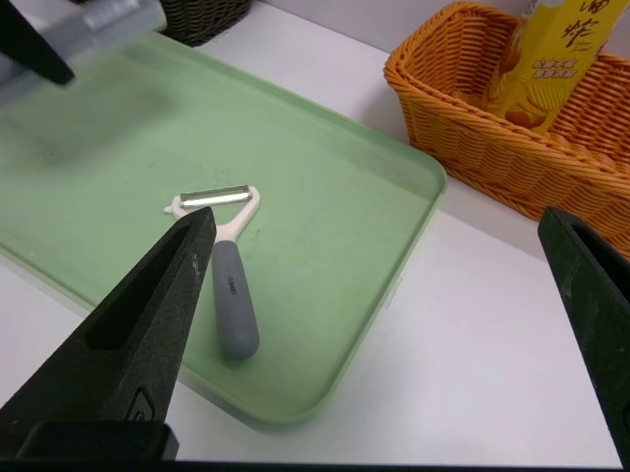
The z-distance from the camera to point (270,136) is 0.39 m.
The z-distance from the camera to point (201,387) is 0.25 m.
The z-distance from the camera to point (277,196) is 0.35 m.
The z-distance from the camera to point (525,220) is 0.36 m.
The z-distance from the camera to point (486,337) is 0.29 m.
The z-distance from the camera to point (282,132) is 0.40 m.
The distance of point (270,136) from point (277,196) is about 0.07 m.
